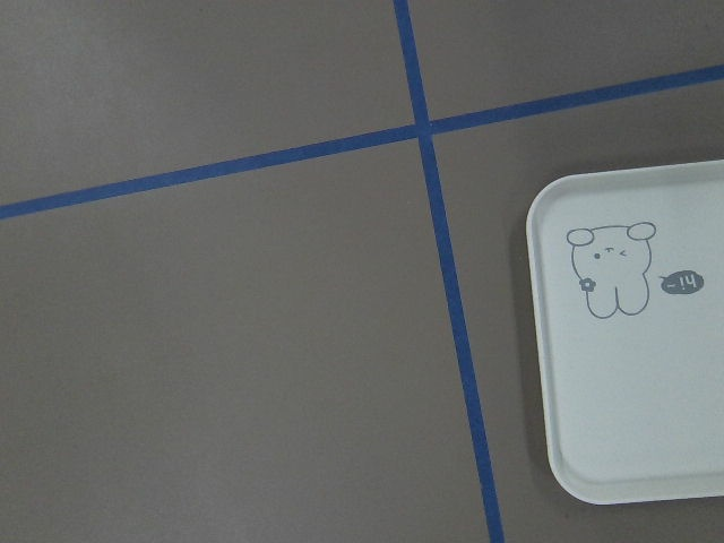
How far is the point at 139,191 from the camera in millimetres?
387

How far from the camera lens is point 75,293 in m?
0.389

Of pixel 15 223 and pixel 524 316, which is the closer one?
pixel 524 316

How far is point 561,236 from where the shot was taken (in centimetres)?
36.4

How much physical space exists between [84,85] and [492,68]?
30.0 centimetres

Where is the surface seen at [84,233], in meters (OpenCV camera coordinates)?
(-0.206, -0.030, 0.390)

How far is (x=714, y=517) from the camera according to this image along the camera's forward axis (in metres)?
0.357

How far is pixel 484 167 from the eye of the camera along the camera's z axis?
370 mm

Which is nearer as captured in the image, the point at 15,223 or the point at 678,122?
the point at 678,122

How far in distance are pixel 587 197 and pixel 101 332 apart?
362 millimetres

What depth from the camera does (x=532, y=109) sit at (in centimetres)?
36.9

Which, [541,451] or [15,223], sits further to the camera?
[15,223]

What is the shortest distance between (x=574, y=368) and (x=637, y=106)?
0.611 ft

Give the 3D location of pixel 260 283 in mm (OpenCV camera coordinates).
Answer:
(-74, 6, 380)

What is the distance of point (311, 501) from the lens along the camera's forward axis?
375mm

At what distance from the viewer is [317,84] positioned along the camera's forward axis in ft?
1.244

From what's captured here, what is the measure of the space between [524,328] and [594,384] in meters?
0.060

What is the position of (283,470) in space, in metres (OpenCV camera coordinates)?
(-0.057, 0.140, 0.377)

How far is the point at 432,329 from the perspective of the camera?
1.217 ft

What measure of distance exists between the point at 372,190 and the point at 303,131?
6.6 centimetres

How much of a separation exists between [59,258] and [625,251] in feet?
1.335
